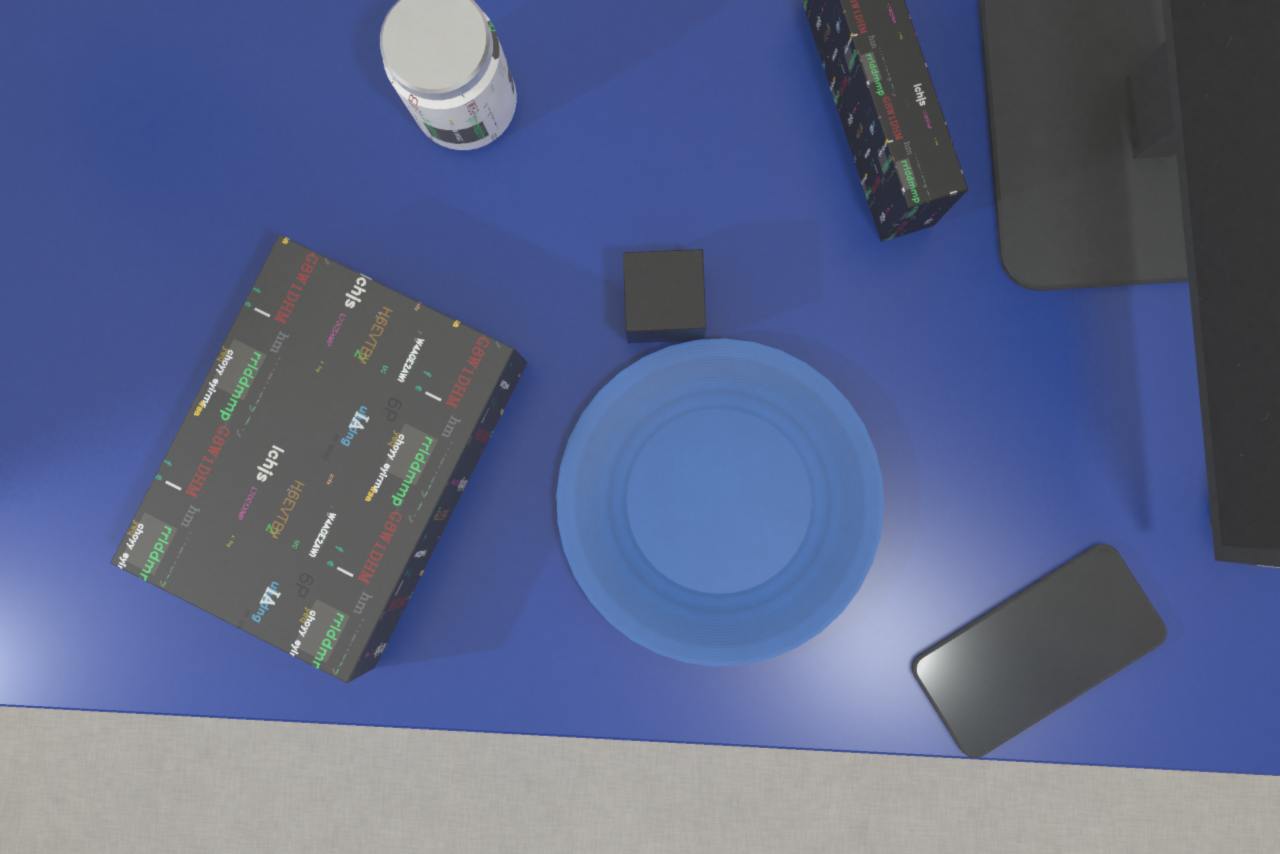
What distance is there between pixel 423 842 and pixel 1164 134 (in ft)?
4.582

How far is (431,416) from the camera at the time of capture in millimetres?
688

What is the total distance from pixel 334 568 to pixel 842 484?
0.323 metres

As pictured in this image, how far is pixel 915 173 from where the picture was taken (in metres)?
0.670

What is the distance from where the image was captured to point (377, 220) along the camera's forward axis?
766 millimetres

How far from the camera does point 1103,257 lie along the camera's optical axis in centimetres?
74.3

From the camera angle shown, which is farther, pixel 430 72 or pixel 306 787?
pixel 306 787

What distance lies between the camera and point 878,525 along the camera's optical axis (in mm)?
728

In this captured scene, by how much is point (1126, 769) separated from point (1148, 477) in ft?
3.540

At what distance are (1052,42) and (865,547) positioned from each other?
358 mm

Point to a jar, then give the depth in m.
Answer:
(449, 70), 0.665 m

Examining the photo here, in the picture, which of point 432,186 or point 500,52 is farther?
point 432,186

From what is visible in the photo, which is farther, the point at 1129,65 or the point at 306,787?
the point at 306,787

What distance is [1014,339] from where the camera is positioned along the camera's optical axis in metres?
0.750

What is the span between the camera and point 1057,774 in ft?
5.395

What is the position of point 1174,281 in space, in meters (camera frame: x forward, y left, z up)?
(0.744, -0.351, 0.095)

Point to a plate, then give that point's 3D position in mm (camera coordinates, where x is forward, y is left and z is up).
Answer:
(720, 502), at (743, -53, -49)

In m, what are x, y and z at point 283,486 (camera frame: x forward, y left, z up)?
(0.687, 0.216, -0.036)

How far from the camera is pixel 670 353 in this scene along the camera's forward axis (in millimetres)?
739
